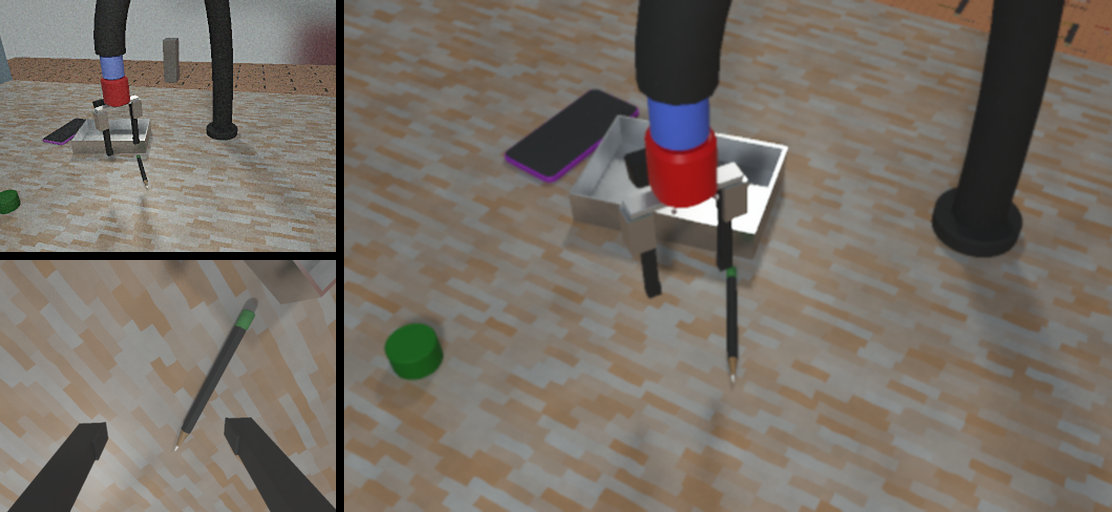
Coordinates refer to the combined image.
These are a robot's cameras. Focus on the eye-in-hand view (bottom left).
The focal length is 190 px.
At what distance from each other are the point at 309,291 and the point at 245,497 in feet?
0.665

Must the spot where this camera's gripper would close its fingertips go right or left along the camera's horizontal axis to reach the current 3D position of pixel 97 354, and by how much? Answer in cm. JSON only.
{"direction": "left", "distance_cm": 5.6}

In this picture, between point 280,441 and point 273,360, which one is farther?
point 280,441

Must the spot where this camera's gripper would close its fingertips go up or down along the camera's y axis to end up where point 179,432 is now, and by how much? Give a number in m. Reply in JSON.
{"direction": "down", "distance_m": 0.024}

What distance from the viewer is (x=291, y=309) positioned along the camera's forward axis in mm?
151

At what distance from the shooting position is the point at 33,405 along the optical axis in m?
0.164

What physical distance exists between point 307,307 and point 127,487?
0.757 feet

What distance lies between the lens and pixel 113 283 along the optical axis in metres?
0.139

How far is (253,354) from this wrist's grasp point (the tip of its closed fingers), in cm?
11.2

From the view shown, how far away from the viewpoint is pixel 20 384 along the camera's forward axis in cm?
15.8

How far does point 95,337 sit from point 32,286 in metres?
0.054

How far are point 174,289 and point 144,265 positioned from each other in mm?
27

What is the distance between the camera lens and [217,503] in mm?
209

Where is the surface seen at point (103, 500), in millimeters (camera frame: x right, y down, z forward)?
(-68, 120, 199)

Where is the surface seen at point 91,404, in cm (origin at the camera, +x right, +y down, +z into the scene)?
(-6.8, 1.6, 16.7)

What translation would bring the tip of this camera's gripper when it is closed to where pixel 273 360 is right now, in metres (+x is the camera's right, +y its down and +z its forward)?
(0.091, -0.042, 0.073)

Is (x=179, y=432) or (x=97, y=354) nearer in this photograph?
(x=97, y=354)

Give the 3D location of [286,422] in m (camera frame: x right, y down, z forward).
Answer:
(0.113, 0.034, 0.182)

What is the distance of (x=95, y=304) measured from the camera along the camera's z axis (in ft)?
0.469

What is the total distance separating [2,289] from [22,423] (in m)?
0.108

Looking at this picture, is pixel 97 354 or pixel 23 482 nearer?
pixel 97 354

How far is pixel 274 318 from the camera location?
15.3 centimetres

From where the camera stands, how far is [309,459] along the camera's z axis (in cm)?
19.7

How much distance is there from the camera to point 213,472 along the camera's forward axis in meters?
0.196

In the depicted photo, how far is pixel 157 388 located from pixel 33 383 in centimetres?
10.3
